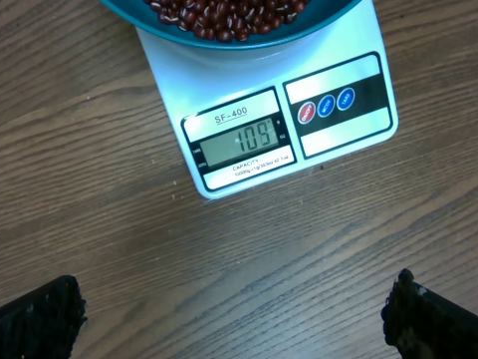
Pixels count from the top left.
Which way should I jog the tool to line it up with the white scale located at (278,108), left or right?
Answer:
right
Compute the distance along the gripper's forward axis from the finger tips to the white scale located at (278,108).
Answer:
151 millimeters
